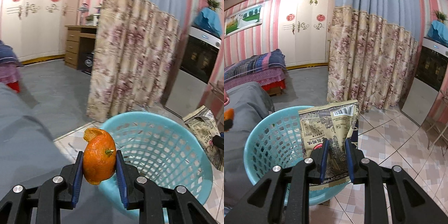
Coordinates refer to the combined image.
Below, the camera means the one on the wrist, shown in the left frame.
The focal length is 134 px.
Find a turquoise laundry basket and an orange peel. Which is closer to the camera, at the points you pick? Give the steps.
Turquoise laundry basket: at (159, 145), depth ≈ 33.5 cm
Orange peel: at (99, 160), depth ≈ 10.0 cm
Depths: 10.0 < 33.5
Answer: orange peel
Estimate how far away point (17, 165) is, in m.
0.168
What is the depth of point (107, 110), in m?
0.941
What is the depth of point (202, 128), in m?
0.177
